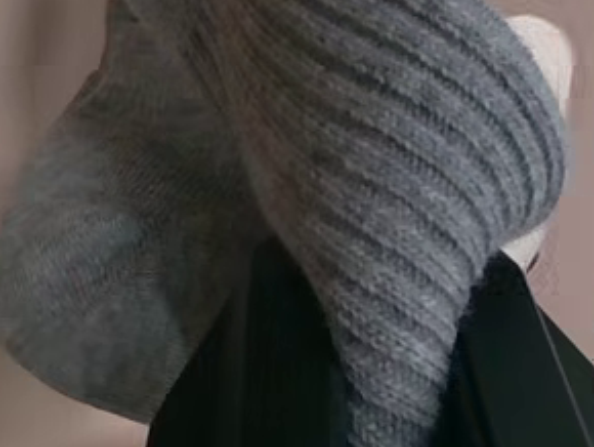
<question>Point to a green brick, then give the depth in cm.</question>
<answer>I can't find the green brick in this picture.</answer>
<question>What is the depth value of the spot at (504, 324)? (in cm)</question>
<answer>7 cm</answer>
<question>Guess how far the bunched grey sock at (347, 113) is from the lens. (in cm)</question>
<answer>7 cm</answer>
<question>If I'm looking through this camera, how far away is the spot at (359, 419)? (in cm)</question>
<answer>6 cm</answer>
